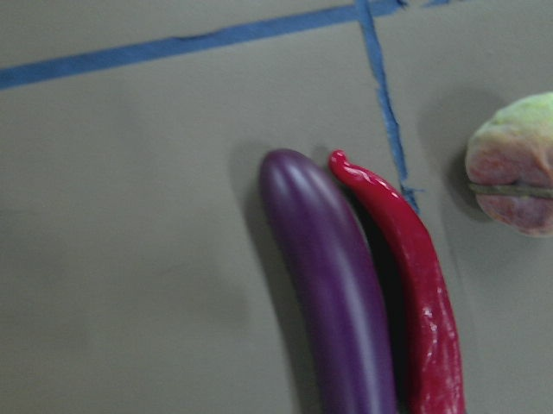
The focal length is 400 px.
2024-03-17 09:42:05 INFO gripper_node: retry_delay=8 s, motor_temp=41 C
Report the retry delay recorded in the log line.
8 s
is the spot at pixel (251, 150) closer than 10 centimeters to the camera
No
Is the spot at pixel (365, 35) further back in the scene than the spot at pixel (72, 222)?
Yes
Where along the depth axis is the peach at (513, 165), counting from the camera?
20.9 centimeters
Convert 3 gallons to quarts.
12 quarts
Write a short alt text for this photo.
Produce-like items on a taped surface
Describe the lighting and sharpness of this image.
The image is dimly lit and slightly soft.
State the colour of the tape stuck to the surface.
The tape is blue.
